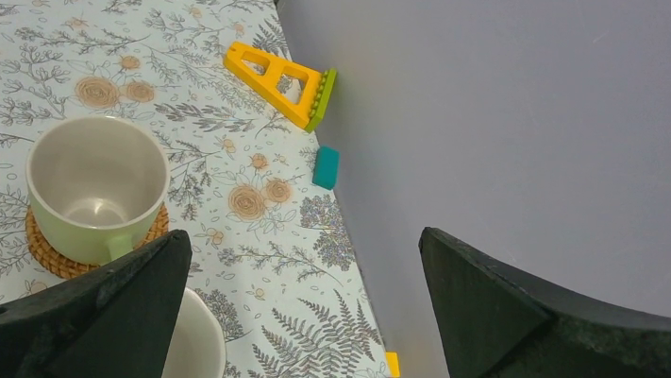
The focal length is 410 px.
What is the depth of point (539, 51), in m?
0.319
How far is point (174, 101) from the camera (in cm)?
43.7
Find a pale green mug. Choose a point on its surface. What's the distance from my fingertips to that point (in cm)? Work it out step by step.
Where the fingertips would meet: pixel (304, 238), depth: about 14.9 cm
Pale green mug: pixel (95, 184), depth: about 31.2 cm
Ahead = object depth - fingertip depth = 31.2 - 14.9 = 16.3 cm
Right of the fingertips: about -16.1 cm
Down from the fingertips: about -2.1 cm
Distance = sqrt(ahead^2 + right^2 + down^2) = sqrt(16.3^2 + (-16.1)^2 + (-2.1)^2) = 23.0 cm
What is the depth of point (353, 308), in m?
0.416
